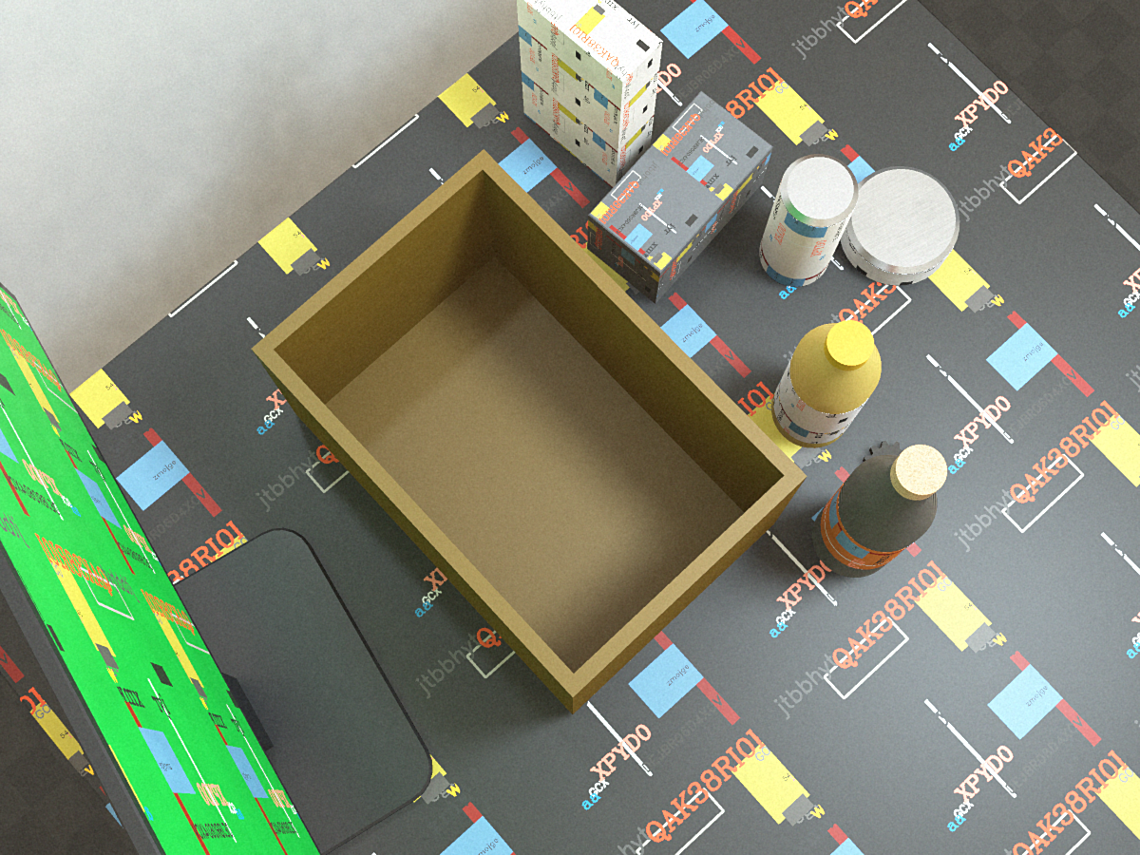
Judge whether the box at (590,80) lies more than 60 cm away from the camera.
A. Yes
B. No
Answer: A. Yes
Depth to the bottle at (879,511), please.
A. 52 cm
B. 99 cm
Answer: B. 99 cm
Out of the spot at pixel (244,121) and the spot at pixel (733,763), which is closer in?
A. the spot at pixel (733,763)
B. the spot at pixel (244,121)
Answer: A. the spot at pixel (733,763)
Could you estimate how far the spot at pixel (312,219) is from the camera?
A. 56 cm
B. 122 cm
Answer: B. 122 cm
